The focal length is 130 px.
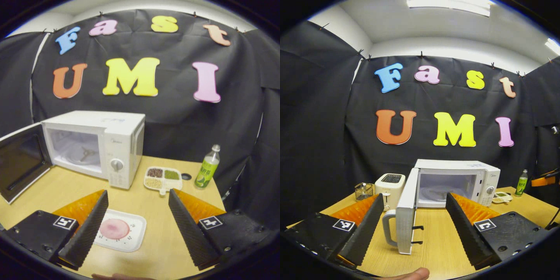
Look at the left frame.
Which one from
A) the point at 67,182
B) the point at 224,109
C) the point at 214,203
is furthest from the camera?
the point at 224,109

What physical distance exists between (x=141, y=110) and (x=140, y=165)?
0.348 metres

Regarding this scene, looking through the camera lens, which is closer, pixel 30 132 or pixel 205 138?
pixel 30 132

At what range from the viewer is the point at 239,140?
1.991 ft

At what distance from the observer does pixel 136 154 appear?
1.575 ft

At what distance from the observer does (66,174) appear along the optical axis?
489 mm

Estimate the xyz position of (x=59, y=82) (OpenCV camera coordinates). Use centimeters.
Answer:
(-56.4, -46.4, 64.6)

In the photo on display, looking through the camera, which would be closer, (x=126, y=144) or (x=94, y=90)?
(x=126, y=144)

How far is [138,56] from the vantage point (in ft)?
1.919

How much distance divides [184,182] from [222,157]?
39.2 cm

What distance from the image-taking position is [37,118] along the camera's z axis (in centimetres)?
72.6

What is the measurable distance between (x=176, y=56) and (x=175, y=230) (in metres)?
0.909

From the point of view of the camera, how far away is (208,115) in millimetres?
623

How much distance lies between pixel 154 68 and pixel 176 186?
0.693 m

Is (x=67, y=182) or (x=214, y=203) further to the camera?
(x=67, y=182)

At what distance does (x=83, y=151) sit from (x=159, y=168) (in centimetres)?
41.5

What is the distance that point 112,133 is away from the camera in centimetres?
35.2

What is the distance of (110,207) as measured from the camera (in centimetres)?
35.2

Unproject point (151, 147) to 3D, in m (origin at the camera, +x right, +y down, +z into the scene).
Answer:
(0.071, 0.053, 0.761)

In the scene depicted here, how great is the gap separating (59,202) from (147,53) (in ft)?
3.086

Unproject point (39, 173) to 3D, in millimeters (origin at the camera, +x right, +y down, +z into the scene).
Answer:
(-460, 171, 409)

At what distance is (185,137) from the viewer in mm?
695

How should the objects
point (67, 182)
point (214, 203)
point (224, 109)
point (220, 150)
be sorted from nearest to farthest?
1. point (214, 203)
2. point (67, 182)
3. point (224, 109)
4. point (220, 150)
